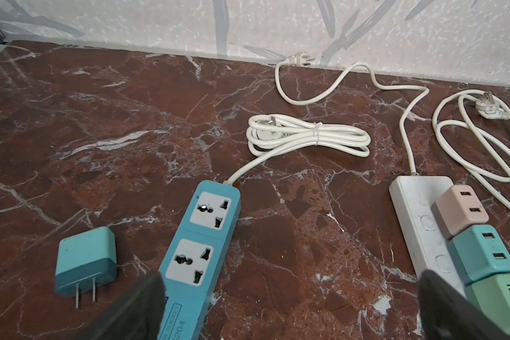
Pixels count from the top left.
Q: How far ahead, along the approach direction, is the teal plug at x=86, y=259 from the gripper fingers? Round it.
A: Around 11 cm forward.
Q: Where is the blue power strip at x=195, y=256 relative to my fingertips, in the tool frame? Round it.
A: The gripper should go 9 cm left, 12 cm down and 11 cm forward.
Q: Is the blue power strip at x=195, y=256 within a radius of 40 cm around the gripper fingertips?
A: Yes
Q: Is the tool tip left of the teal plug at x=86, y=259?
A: No
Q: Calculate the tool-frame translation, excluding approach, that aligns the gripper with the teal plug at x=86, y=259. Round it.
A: The in-plane displacement from the gripper axis to the teal plug at x=86, y=259 amounts to 18 cm left and 11 cm down.
